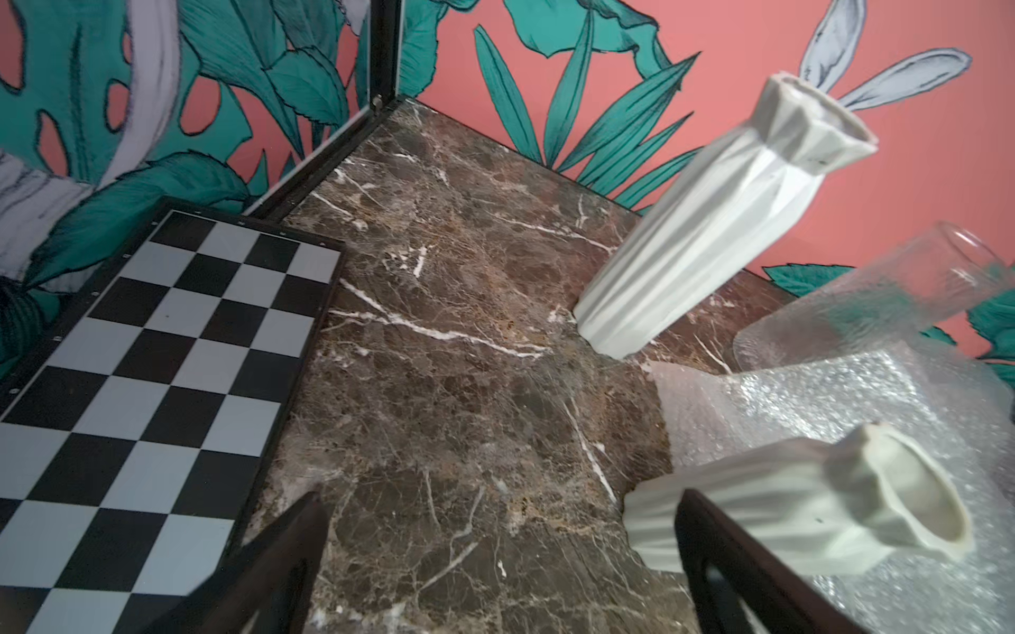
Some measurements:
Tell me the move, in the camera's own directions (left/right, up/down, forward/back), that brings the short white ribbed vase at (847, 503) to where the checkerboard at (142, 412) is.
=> 36.4 cm to the left / 2.3 cm up / 5.2 cm forward
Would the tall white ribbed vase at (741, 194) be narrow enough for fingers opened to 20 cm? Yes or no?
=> Yes
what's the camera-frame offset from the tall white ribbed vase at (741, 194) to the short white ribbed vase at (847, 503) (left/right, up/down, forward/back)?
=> 0.1 cm to the right / 14.8 cm down / 6.7 cm back
